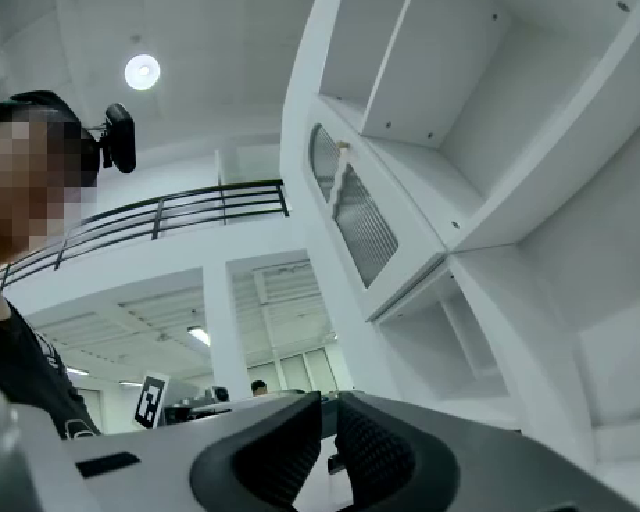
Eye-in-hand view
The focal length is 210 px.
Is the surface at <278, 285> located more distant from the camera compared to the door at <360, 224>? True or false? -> true
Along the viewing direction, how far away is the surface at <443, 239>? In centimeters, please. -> 27.9 centimeters from the camera.
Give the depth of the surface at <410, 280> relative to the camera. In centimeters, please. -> It's about 33.5 centimeters away.
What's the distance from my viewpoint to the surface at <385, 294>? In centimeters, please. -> It's roughly 40.5 centimeters from the lens.
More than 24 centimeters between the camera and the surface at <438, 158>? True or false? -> true
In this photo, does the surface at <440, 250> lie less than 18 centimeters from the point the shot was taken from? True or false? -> false
